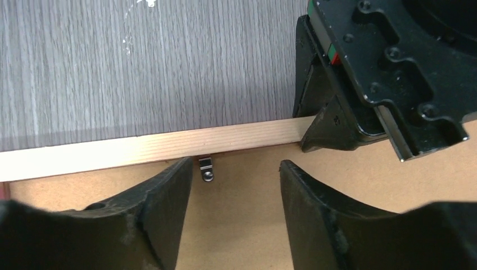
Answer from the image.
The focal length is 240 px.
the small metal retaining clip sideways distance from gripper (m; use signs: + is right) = -0.02
